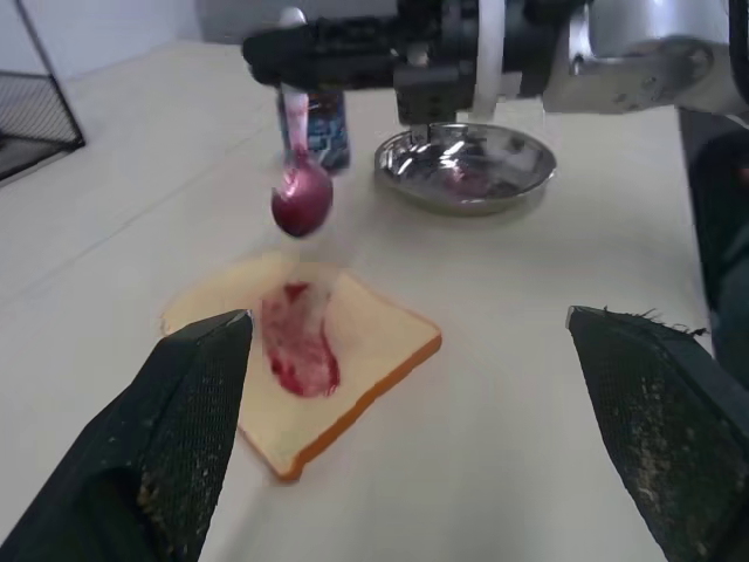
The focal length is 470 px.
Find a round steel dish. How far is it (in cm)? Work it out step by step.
Pixel: (467, 164)
Edge pixels: (375, 169), (555, 169)
Span in pixels = 555 - 375 = 180 px
Real span ≈ 13.6 cm
Depth = focal length · real span / span in pixels = 470 · 13.6 / 180 = 35.5 cm
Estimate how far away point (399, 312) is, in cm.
24.9
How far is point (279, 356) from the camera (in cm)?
22.8
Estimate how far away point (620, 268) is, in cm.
28.9
